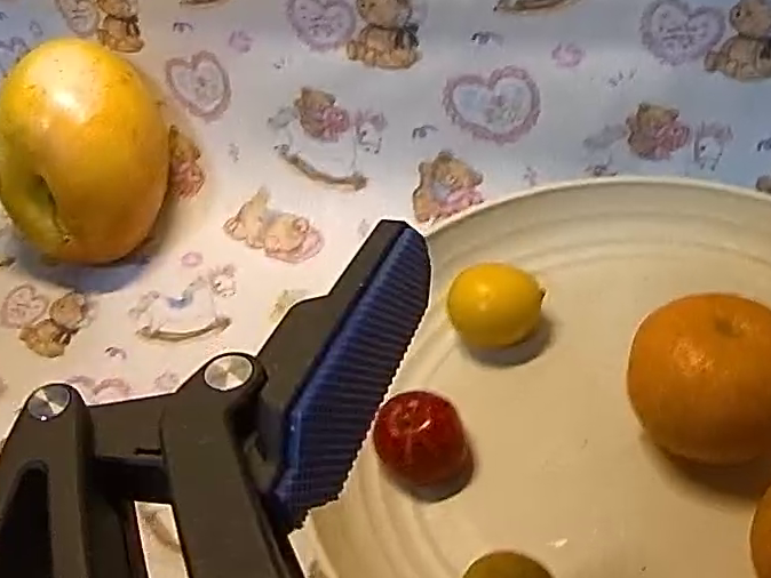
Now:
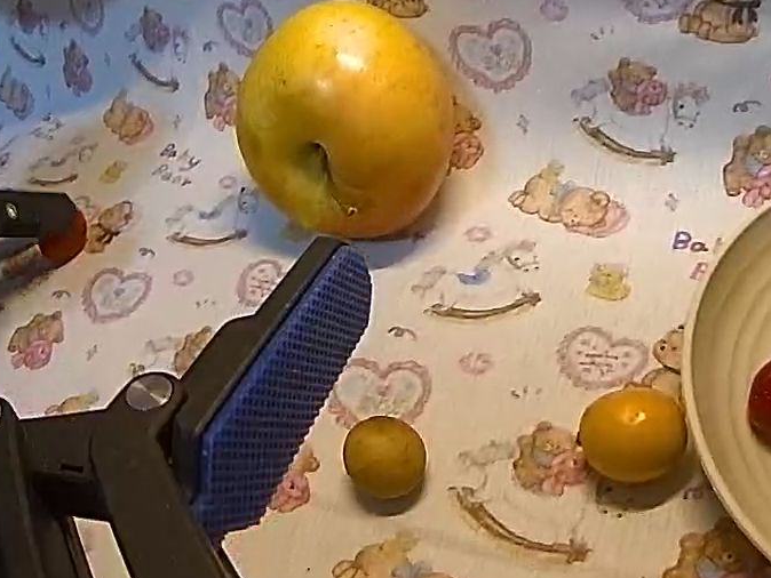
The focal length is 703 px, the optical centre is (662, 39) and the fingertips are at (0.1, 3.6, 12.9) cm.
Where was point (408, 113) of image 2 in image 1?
[104, 147]
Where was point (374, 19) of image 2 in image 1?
[83, 58]
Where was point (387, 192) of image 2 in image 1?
[94, 222]
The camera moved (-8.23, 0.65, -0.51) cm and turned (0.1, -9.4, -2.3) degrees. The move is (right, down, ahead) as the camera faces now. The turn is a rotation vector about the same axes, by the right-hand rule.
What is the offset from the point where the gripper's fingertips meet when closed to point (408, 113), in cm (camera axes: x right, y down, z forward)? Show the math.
In image 1: (104, 147)
Lens distortion: too large to triangulate
Depth by eye ≈ 23.1 cm
Right of the camera ≈ -8.8 cm
Down from the camera ≈ 2.6 cm
From the fingertips = (right, down, depth) - fingertips = (-8.8, 2.6, 23.1) - (0.1, 3.6, 12.9) = (-8.9, -1.0, 10.2) cm
If I closed now, would that point be between the fingertips? no
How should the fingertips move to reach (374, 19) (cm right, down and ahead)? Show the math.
In image 1: (83, 58)
Lens distortion: too large to triangulate
Depth by eye ≈ 24.2 cm
Right of the camera ≈ -10.5 cm
Down from the camera ≈ -0.7 cm
From the fingertips = (right, down, depth) - fingertips = (-10.5, -0.7, 24.2) - (0.1, 3.6, 12.9) = (-10.6, -4.3, 11.3) cm
If I closed now, would that point be between the fingertips? no
